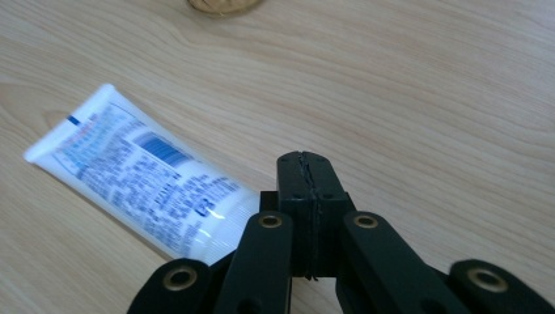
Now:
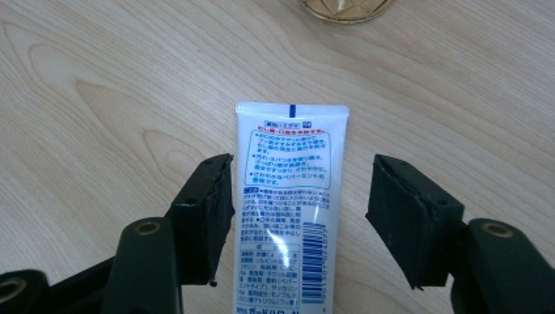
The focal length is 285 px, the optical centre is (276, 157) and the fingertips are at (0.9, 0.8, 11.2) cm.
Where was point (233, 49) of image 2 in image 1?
[133, 45]
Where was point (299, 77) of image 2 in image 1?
[188, 57]
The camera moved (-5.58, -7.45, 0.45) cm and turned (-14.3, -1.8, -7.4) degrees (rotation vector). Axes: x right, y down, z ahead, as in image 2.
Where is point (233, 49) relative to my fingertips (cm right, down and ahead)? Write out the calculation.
In image 1: (133, 45)
Lens distortion: small
With the camera's turn undone = (133, 45) rotated by (14.3, 1.8, 7.4) degrees = (146, -66)
Disparity in y = -66 − 49 = -115 px
Pixels from centre = -66 − 157 = -223 px
Depth = (focal length × move down − pixels from centre × move ahead) ÷ disparity = (285 × (-7.45) − (-223) × 0.45) ÷ (-115) = (-2123.25 − (-100.35)) ÷ (-115) = -2022.9 ÷ (-115) = 17.6 cm
Right of the camera = (x − centre x) × depth ÷ focal length = (233 − 276) × 17.6 ÷ 285 = -2.7 cm
Down from the camera = (y − centre y) × depth ÷ focal length = (49 − 157) × 17.6 ÷ 285 = -6.7 cm
From the fingertips = (right, down, depth) − fingertips = (-2.7, -6.7, 17.6) − (0.9, 0.8, 11.2) = (-3.6, -7.5, 6.4) cm
Between the fingers? no
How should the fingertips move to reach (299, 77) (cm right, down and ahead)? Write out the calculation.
In image 1: (188, 57)
Lens distortion: small
With the camera's turn undone = (188, 57) rotated by (14.3, 1.8, 7.4) degrees = (207, -43)
Disparity in y = -43 − 77 = -120 px
Pixels from centre = -43 − 157 = -200 px
Depth = (focal length × move down − pixels from centre × move ahead) ÷ disparity = (285 × (-7.45) − (-200) × 0.45) ÷ (-120) = (-2123.25 − (-90)) ÷ (-120) = -2033.25 ÷ (-120) = 16.9 cm
Right of the camera = (x − centre x) × depth ÷ focal length = (299 − 276) × 16.9 ÷ 285 = 1.4 cm
Down from the camera = (y − centre y) × depth ÷ focal length = (77 − 157) × 16.9 ÷ 285 = -4.7 cm
From the fingertips = (right, down, depth) − fingertips = (1.4, -4.7, 16.9) − (0.9, 0.8, 11.2) = (0.5, -5.5, 5.7) cm
Between the fingers? no
